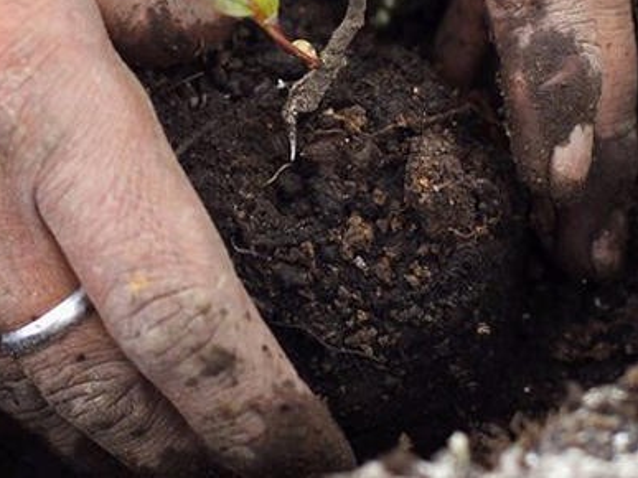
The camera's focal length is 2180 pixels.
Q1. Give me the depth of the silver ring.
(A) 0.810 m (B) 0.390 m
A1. B

